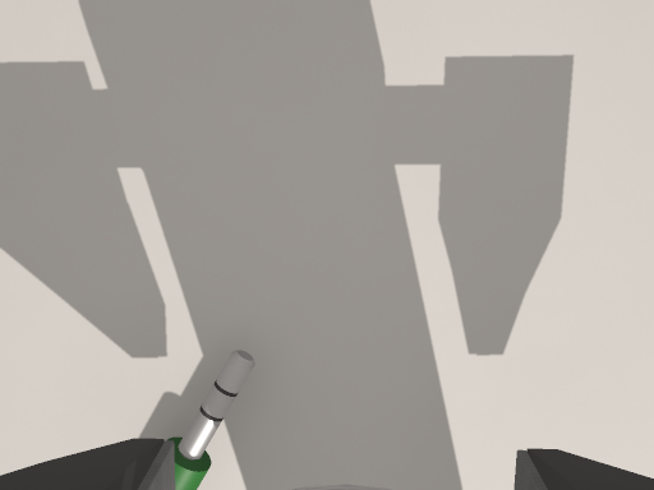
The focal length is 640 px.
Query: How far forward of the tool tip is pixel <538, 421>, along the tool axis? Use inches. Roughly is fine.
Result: 1 inch
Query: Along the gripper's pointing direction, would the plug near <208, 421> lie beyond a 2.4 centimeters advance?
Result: no
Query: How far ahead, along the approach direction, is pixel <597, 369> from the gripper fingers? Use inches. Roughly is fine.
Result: 1 inch
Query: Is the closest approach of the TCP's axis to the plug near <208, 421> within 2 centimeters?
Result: no
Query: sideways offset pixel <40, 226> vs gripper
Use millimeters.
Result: 75 millimeters to the left
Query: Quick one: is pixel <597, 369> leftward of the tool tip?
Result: no
